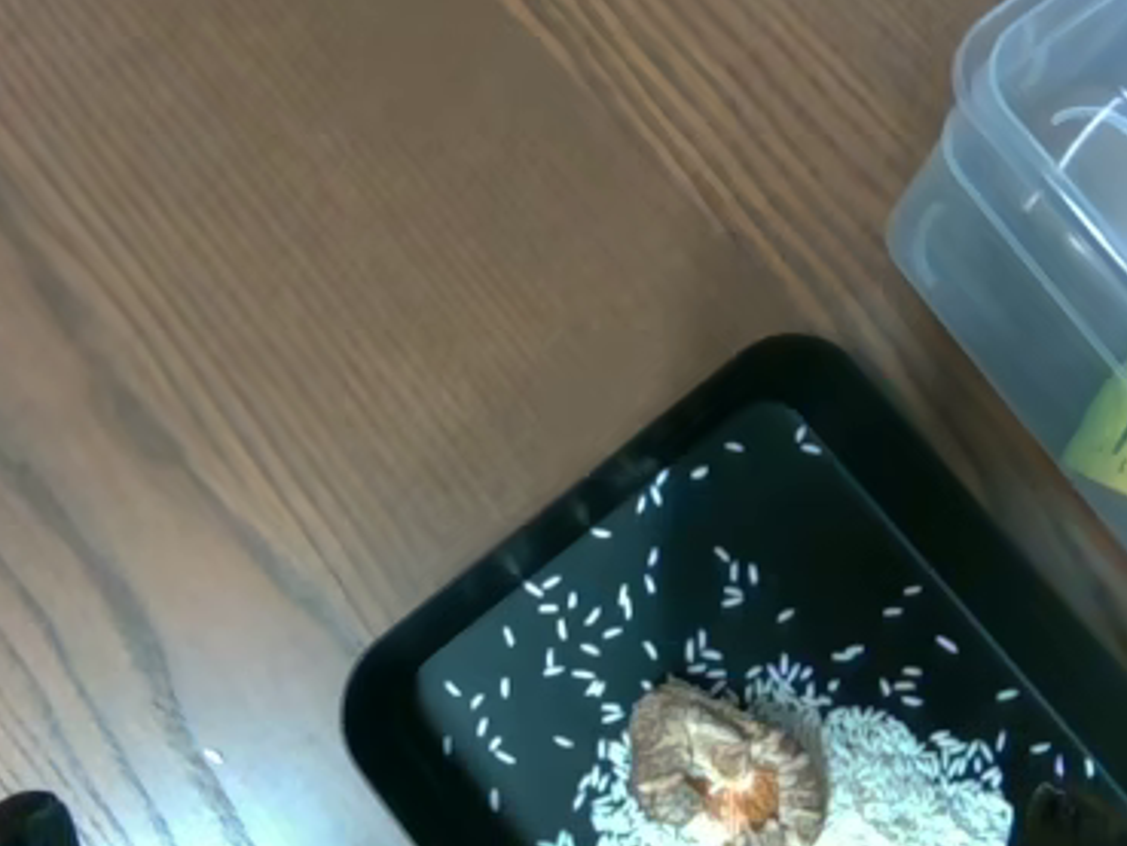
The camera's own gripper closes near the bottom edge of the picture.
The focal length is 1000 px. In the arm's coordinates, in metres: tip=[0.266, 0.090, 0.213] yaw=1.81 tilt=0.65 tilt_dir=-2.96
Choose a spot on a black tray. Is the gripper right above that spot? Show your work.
Black tray: pixel (896, 575)
Where the gripper would land: (510, 729)
Gap right in the picture ≈ 0.126 m
Gap up in the picture ≈ 0.051 m
Picture right, in the arm's axes = (cos(yaw), sin(yaw)) = (cos(1.81), sin(1.81)) = (-0.237, 0.972)
Picture up, in the arm's axes = (-sin(yaw), cos(yaw)) = (-0.972, -0.237)
Move = gap right × picture right + gap up × picture up = 0.126 × (-0.237, 0.972) + 0.051 × (-0.972, -0.237) = (-0.079, 0.110) m
Goal = tip + move = (0.266, 0.090) + (-0.079, 0.110) = (0.187, 0.200) m
Distance to move = √((-0.079)² + 0.110²) = 0.135 m
Lined up (within 0.02 m)? 0.135 ≥ 0.02, so no
